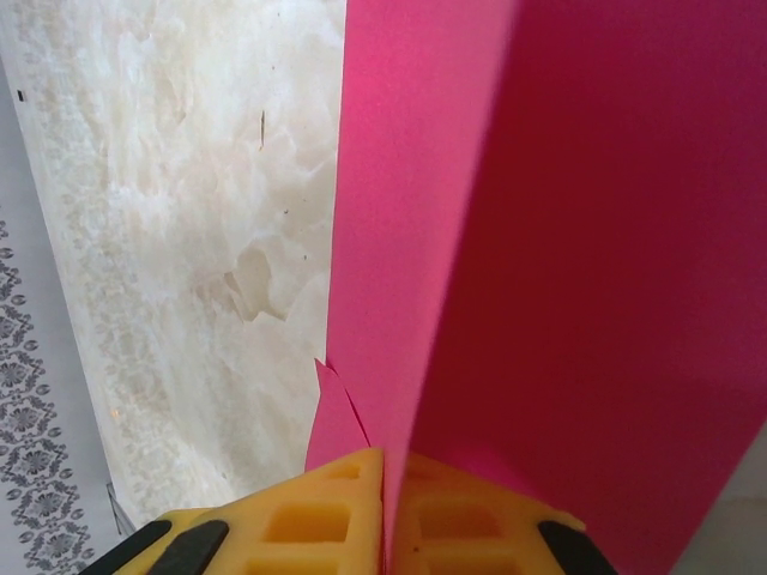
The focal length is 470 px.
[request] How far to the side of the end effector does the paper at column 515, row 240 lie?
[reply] right by 21 mm
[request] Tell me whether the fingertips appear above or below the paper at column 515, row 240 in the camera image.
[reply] below
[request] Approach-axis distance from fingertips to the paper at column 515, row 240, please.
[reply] 6 mm
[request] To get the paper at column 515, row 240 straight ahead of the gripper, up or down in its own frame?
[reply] up
